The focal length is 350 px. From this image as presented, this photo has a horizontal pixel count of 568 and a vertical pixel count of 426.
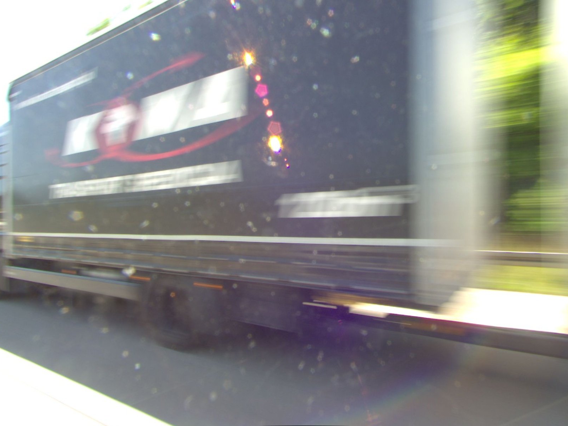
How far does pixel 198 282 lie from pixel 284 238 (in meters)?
1.44

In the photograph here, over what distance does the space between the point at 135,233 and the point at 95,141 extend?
1562 mm

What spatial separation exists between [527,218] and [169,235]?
10425 mm

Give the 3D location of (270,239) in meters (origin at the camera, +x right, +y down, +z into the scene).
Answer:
(-0.12, 0.23, 3.22)

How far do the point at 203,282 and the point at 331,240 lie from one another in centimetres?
192

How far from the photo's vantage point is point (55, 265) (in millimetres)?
5684

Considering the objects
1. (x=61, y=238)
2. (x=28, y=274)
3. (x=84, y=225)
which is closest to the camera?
(x=84, y=225)

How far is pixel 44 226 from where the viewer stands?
6.09 meters

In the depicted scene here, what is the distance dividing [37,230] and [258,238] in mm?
4606

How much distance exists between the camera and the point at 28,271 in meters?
6.32

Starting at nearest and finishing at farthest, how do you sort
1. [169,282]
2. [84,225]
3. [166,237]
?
[166,237], [169,282], [84,225]

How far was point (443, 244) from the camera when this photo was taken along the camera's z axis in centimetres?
228

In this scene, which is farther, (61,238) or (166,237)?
(61,238)

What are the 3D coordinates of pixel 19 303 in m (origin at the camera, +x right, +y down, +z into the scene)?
(-4.77, 1.58, 6.58)

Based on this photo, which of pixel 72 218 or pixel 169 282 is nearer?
pixel 169 282

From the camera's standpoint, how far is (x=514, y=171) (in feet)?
34.9

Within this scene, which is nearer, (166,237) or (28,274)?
(166,237)

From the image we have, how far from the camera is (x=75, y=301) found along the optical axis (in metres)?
6.86

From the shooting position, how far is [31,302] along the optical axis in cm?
681

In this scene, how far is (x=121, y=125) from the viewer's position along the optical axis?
15.3 ft

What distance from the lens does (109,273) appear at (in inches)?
201

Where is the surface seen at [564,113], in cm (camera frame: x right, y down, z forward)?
(206, -70, 245)

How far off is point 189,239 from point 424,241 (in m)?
2.52
